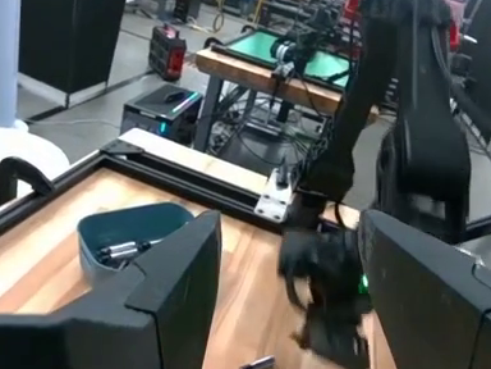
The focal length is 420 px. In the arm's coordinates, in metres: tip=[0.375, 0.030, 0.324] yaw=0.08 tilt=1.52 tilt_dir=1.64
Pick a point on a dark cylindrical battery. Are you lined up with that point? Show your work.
Dark cylindrical battery: pixel (262, 364)
Where the gripper would land, going straight down: below the picture
Error right in the picture ≈ 0.080 m
Error up in the picture ≈ 0.241 m
Picture right, in the arm's axes = (cos(yaw), sin(yaw)) = (cos(0.08), sin(0.08)) = (0.997, 0.080)
Picture up, in the arm's axes = (-sin(yaw), cos(yaw)) = (-0.080, 0.997)
Move = error right × picture right + error up × picture up = 0.080 × (0.997, 0.080) + 0.241 × (-0.080, 0.997) = (0.060, 0.247) m
Target = tip + move = (0.375, 0.030) + (0.060, 0.247) = (0.435, 0.277) m
Length of the move = √(0.060² + 0.247²) = 0.254 m
Lined up (within 0.02 m)? 0.254 ≥ 0.02, so no
